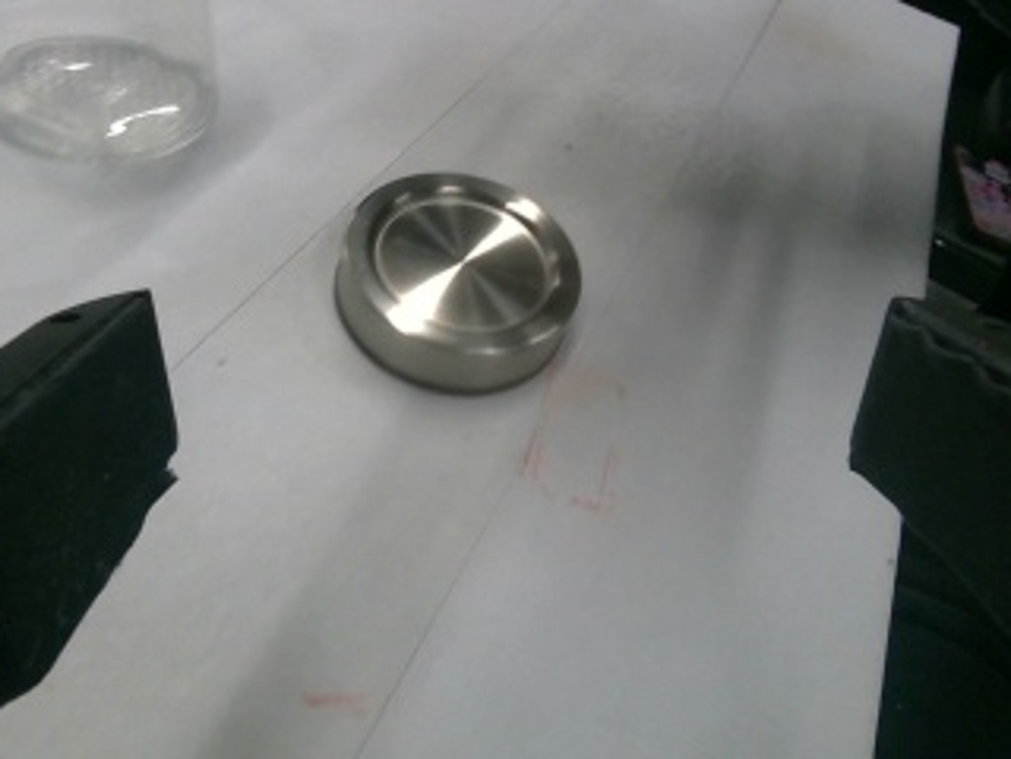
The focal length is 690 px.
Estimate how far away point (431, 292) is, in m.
0.193
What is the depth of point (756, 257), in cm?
26.4
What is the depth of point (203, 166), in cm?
22.5
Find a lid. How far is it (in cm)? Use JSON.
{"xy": [456, 279], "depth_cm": 19.8}
